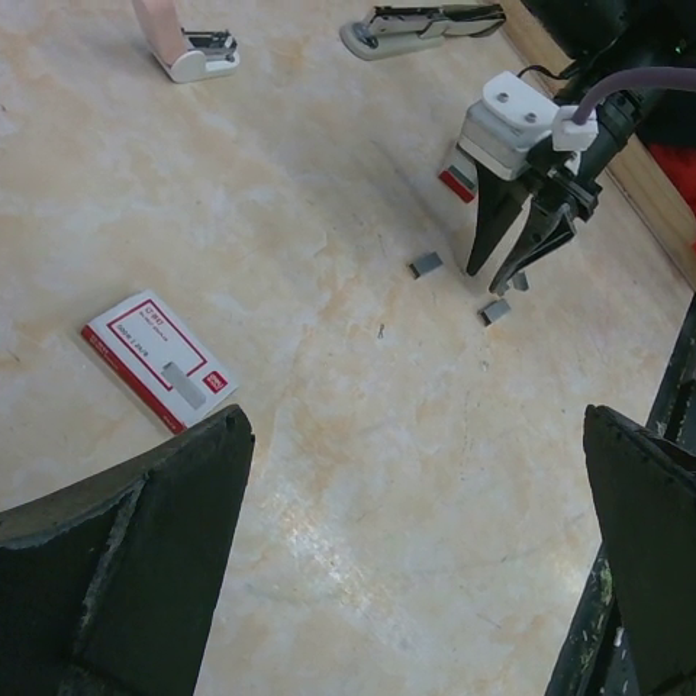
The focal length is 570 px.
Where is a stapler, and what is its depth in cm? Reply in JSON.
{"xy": [389, 32], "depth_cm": 52.1}
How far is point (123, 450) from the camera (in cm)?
26.1
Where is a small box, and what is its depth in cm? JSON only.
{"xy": [138, 337], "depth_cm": 27.3}
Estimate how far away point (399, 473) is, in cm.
35.0
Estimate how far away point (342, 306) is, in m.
0.376
